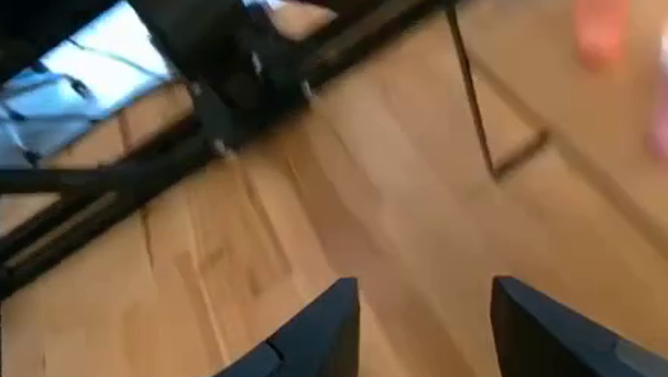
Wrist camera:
What distance separates point 588,227 from the camera? (Unit: centimeters)
=> 35.2 cm.
Roughly how far is point 504,19 from point 659,178 in the actual scene? (Unit: centimeters)
=> 13.7 cm.
Which one is closer up, point 652,254 or point 409,251?
=> Point 652,254.
Point 270,87 or point 504,19: which one is farther away from the camera?
=> Point 270,87.
Check the photo: how much farther is point 38,219 than point 659,178? (Unit: centimeters)
=> 38.5 cm.
Please compute the straight-line distance between point 270,87 and point 38,219. (Unit: centimeters)
=> 30.8 cm.
